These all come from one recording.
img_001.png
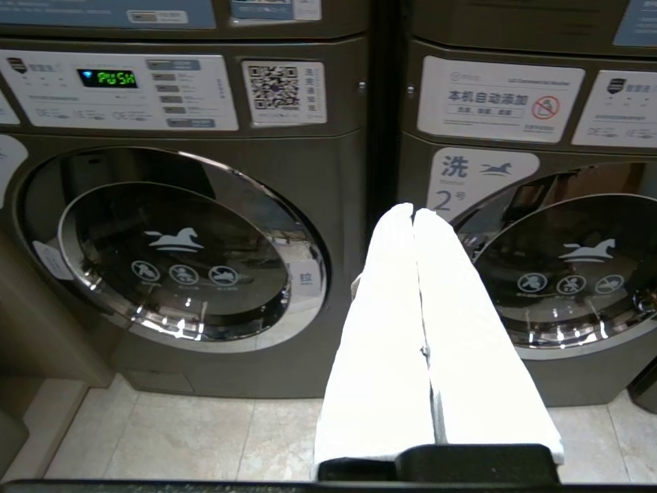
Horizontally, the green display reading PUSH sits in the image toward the left.
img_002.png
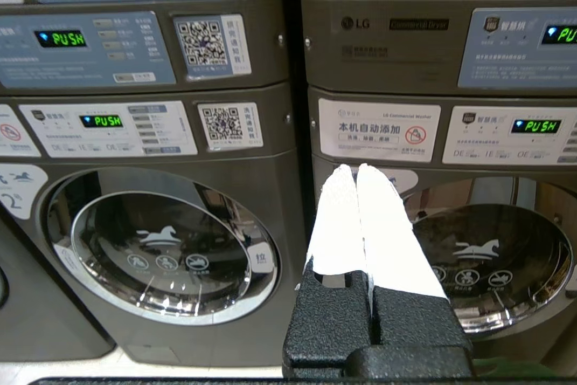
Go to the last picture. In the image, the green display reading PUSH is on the right.
